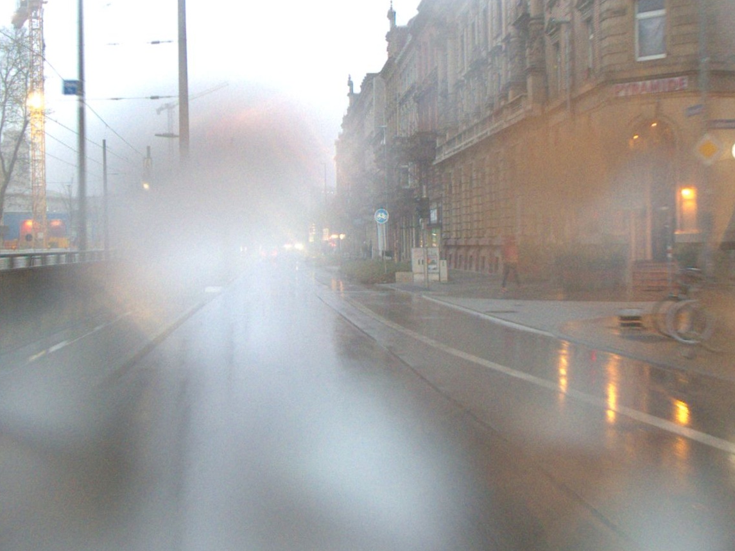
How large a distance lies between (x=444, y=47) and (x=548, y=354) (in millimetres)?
48293

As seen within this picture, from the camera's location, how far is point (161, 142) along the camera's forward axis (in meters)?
32.2

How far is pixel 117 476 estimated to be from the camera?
6.66 metres

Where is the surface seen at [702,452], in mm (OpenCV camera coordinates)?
(5544, 2797, 17720)

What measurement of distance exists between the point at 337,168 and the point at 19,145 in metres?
32.5

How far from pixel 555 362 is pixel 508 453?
1180cm

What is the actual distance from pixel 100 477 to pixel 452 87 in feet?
185

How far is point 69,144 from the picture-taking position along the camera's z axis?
14.1 metres

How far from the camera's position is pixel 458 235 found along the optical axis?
61.4 meters

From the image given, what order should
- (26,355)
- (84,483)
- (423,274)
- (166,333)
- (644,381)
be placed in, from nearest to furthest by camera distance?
(84,483), (26,355), (166,333), (644,381), (423,274)

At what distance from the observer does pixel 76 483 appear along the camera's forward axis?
656 centimetres

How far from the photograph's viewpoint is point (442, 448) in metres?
7.95

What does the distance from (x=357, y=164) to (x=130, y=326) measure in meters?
30.8

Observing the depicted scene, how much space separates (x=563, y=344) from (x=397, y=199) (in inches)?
1071

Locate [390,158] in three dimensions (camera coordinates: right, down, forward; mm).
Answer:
(1013, -5017, 46466)

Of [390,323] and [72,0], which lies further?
[390,323]

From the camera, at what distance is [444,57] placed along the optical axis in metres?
65.1

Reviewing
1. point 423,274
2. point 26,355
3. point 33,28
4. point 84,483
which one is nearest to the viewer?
point 84,483

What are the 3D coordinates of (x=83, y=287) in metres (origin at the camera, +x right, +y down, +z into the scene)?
(-3.55, 0.15, 12.74)

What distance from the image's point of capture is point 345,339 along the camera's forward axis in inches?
1818

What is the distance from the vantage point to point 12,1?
13.5m

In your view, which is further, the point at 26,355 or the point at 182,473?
the point at 26,355

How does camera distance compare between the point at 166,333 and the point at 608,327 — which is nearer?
the point at 166,333
